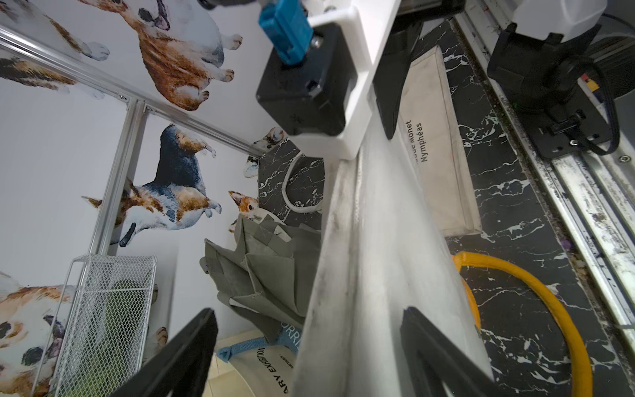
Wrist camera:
- jaw tip to the grey-green bag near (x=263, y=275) distance (millimetres): 306
